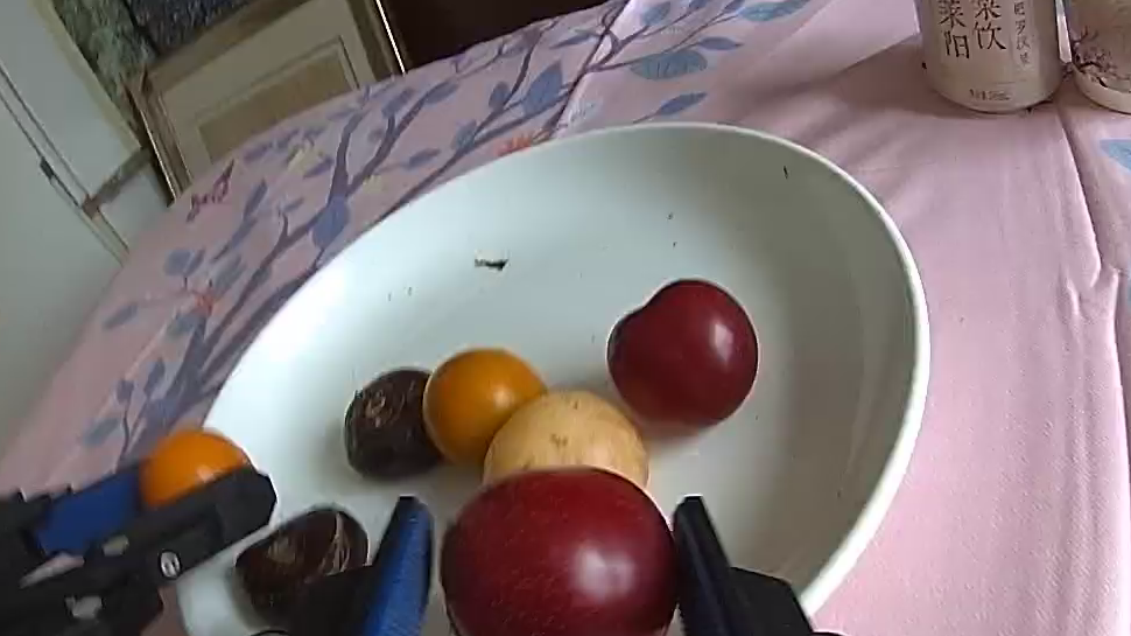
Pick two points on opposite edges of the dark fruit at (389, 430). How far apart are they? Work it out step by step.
Physical size ≈ 3.5 cm
Endpoints: (381, 376), (396, 478)
Size in the image = √((396 − 381)² + (478 − 376)²) = 103 px
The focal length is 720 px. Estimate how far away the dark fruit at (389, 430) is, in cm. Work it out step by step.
Depth = focal length × physical size ÷ size in the image = 720 × 3.5 ÷ 103 = 24.5 cm
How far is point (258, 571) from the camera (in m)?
0.201
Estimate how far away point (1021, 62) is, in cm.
23.0
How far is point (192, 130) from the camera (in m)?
1.286
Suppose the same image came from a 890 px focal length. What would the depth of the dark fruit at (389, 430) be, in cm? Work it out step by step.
Depth = focal length × physical size ÷ size in the image = 890 × 3.5 ÷ 103 = 30.2 cm
